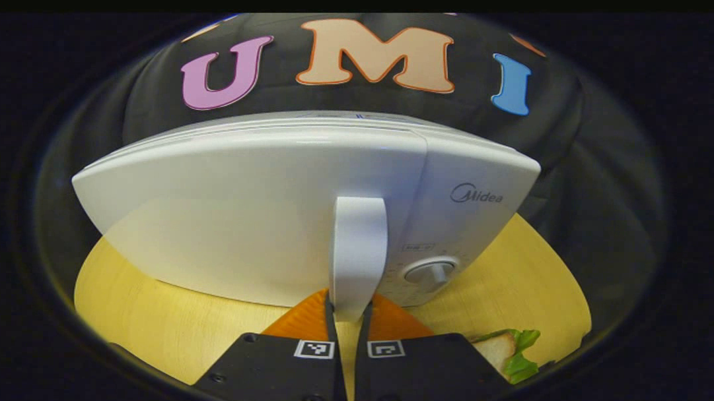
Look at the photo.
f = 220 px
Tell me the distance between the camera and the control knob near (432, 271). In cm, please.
Somewhere near 14.3 cm.

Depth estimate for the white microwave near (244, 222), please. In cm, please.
Maybe 11.6 cm.

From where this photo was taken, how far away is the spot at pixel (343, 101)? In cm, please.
Maybe 43.2 cm.

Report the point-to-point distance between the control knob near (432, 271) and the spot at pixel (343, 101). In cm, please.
Around 43.7 cm, point to point.

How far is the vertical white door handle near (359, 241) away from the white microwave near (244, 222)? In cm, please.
7.5 cm or so.

